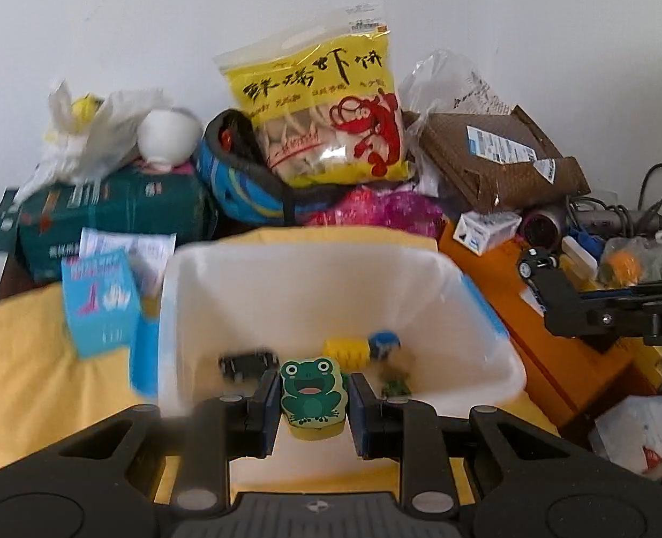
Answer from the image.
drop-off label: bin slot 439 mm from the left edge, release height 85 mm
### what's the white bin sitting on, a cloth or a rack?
cloth

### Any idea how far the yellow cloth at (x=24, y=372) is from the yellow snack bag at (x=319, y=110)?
Best guess: 511 mm.

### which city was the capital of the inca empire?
cusco, in what is now peru, was the capital of the inca empire.

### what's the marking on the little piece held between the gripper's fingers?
it has a green cartoon frog with its mouth open.

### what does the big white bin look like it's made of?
translucent white plastic

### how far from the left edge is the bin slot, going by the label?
the label puts the bin slot 439 mm from the left edge.

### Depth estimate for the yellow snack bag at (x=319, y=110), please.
Its depth is about 557 mm.

